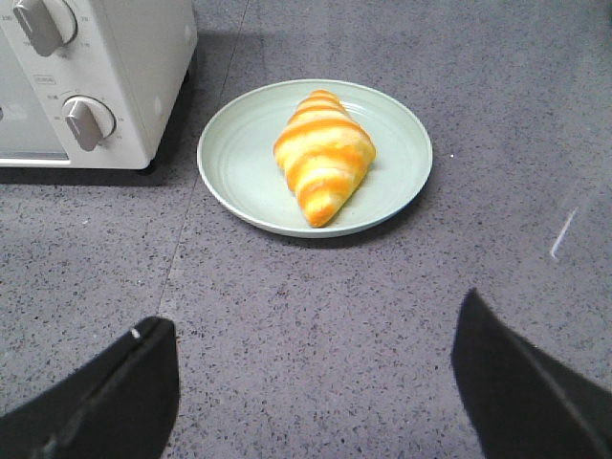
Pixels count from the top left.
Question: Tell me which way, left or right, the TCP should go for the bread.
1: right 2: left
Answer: 1

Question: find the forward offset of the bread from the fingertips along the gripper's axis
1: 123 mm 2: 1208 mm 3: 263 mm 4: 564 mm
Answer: 3

